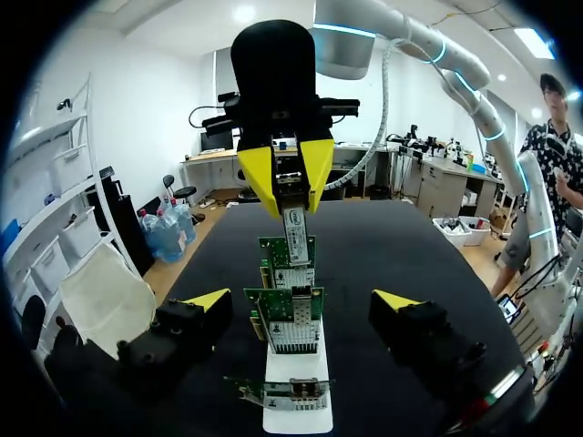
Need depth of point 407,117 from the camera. about 2.31 m
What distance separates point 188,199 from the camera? about 2.46 m
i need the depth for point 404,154 about 2.04 m
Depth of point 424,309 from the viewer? about 0.07 m
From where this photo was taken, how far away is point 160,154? about 1.85 m
